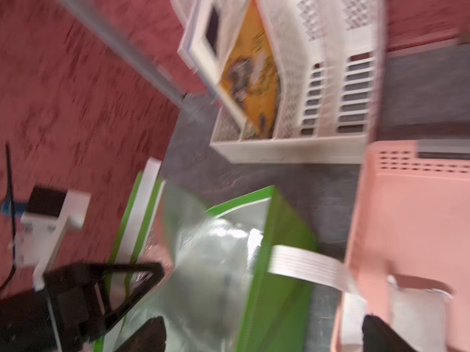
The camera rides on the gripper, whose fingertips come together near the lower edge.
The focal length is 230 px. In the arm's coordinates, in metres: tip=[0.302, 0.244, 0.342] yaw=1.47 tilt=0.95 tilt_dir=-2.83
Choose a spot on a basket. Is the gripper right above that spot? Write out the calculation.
Basket: at (467, 212)
Going straight down, the gripper lands at: (360, 308)
Gap right in the image ~ 0.164 m
Gap up in the image ~ 0.125 m
Image right, in the arm's axes = (cos(yaw), sin(yaw)) = (cos(1.47), sin(1.47)) = (0.101, 0.995)
Image up, in the arm's axes = (-sin(yaw), cos(yaw)) = (-0.995, 0.101)
Move = gap right * image right + gap up * image up = 0.164 * (0.101, 0.995) + 0.125 * (-0.995, 0.101) = (-0.108, 0.176) m
Goal = tip + move = (0.302, 0.244) + (-0.108, 0.176) = (0.194, 0.420) m
Length of the move = sqrt((-0.108)**2 + 0.176**2) = 0.206 m
Lined up (within 0.02 m)? 0.206 >= 0.02, so no
